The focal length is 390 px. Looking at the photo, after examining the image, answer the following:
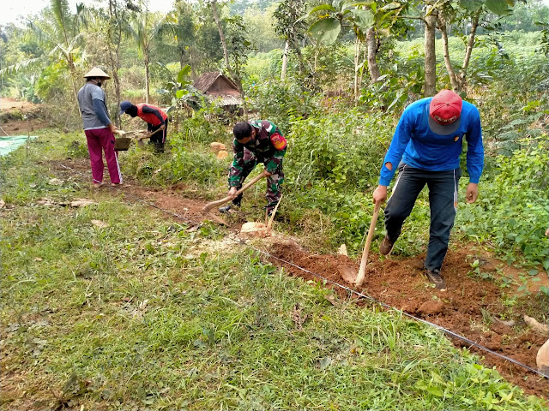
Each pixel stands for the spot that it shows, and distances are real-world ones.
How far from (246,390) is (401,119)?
2.25m

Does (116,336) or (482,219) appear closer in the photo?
(116,336)

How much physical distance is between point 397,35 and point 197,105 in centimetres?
493

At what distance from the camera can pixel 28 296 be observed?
9.85 feet

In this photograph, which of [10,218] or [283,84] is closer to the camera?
[10,218]

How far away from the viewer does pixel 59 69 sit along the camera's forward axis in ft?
50.0

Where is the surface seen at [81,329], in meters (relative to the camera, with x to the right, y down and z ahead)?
(-1.31, 0.84, 2.63)

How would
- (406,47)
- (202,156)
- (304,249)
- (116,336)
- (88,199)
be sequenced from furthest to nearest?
(406,47)
(202,156)
(88,199)
(304,249)
(116,336)

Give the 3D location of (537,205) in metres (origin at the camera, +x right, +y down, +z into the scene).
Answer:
(2.53, 0.00, 3.72)

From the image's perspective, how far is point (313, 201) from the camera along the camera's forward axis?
4.92 metres

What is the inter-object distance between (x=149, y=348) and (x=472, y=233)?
327cm

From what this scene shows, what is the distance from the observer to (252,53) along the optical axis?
38.1 metres

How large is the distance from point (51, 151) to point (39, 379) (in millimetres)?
8002

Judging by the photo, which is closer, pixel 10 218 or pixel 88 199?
pixel 10 218

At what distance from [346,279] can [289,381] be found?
127 centimetres

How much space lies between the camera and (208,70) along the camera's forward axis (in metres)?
21.0

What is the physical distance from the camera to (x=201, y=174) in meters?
6.27

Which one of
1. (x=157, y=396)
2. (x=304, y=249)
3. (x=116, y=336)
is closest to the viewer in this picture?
(x=157, y=396)

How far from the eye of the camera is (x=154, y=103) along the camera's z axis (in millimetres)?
19625

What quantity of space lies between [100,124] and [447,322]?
17.1 ft

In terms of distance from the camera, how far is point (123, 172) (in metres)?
7.06

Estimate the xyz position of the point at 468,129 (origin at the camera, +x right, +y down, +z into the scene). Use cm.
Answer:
(151, -59, 301)

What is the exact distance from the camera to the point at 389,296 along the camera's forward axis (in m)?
3.08
